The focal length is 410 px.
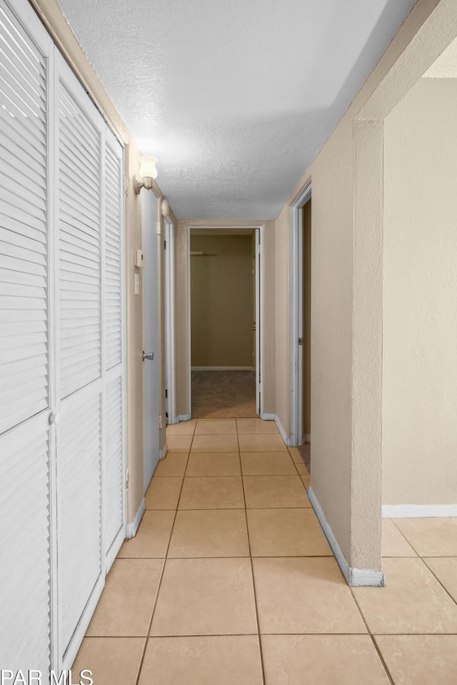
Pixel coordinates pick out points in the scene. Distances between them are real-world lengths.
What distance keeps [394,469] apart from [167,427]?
239cm

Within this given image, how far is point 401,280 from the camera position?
7.83 feet

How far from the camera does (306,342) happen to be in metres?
3.74

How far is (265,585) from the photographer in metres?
1.90

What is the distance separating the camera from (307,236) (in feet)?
12.3

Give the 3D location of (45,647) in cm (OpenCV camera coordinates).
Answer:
(-54, 90, 124)

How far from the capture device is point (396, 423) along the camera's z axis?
2473 millimetres

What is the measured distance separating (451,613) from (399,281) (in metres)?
1.62

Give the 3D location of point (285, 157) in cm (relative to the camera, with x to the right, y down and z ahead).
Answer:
(35, -114, 245)

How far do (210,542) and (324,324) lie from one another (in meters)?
1.34

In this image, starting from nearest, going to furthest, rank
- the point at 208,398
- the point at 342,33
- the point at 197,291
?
the point at 342,33
the point at 208,398
the point at 197,291

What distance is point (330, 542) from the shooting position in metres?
2.19

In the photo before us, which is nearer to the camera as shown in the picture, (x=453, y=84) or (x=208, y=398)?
(x=453, y=84)

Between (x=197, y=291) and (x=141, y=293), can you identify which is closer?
(x=141, y=293)

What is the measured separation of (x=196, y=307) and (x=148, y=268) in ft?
15.2

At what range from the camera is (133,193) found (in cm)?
227

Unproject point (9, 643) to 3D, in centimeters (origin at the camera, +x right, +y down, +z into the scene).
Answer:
(-53, 73, 102)

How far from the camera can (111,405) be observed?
76.6 inches

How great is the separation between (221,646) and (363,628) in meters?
0.56

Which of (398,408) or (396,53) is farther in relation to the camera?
(398,408)

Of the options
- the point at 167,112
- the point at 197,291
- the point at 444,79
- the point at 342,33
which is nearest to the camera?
the point at 342,33

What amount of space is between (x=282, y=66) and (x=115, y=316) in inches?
51.2

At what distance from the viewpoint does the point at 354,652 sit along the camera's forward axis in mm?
1536
